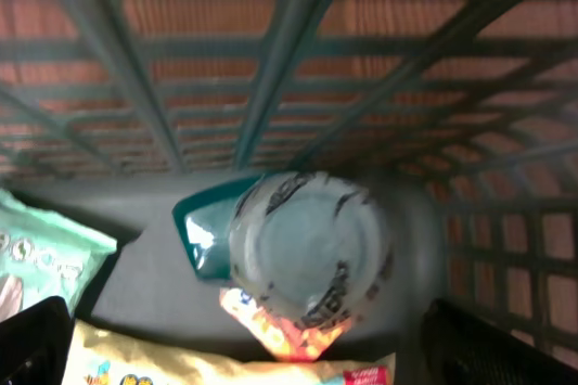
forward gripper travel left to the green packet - 4.0 inches
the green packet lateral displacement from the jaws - 4.9 inches to the left
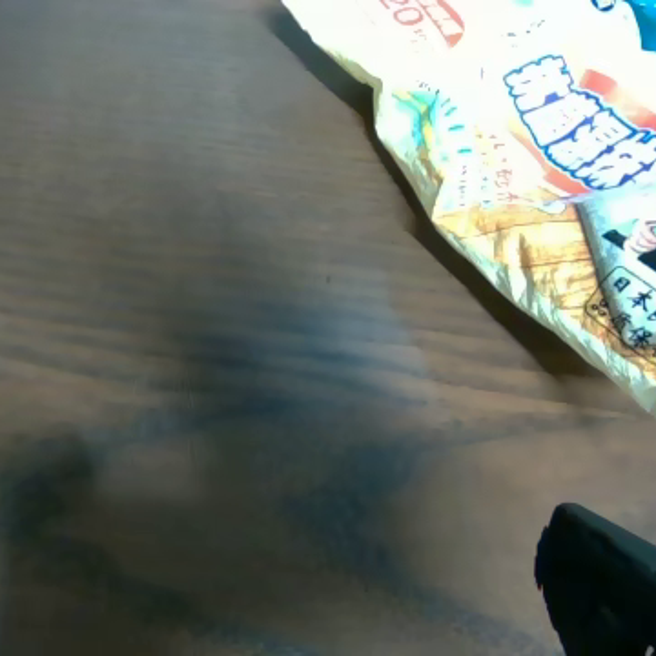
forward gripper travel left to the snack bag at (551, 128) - 5.4 inches
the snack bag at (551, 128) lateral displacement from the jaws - 4.0 inches to the right
